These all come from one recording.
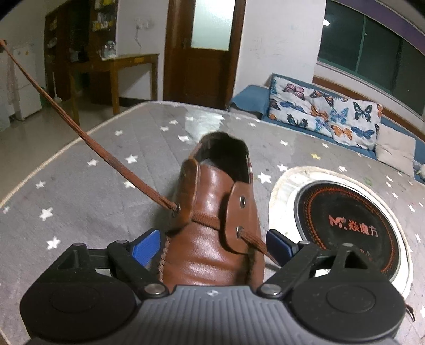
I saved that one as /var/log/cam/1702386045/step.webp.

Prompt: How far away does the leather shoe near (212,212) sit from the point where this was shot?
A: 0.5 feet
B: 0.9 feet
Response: A

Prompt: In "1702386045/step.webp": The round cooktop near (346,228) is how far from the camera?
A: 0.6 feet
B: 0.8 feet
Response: B

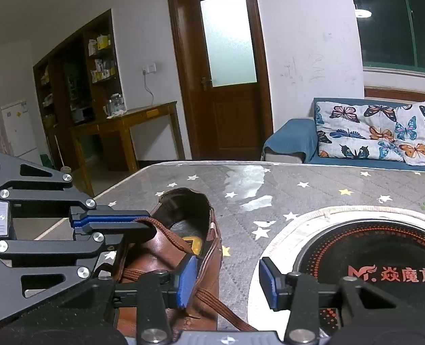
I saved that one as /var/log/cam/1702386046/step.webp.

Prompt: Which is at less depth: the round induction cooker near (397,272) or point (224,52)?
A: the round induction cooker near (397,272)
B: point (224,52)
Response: A

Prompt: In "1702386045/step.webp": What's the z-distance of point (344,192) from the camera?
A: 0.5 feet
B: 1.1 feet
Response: B

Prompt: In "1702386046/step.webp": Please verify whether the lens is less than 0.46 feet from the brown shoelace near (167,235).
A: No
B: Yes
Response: A

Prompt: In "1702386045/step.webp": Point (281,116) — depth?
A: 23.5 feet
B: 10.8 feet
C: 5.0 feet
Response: C

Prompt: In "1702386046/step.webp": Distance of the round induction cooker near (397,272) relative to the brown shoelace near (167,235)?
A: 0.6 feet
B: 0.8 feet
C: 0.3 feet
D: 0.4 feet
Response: B

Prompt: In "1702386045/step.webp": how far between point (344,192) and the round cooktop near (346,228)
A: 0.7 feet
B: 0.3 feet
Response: B

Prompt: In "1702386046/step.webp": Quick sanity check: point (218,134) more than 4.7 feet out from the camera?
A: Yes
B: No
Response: A

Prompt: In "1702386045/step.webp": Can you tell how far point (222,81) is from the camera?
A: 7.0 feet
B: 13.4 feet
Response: A

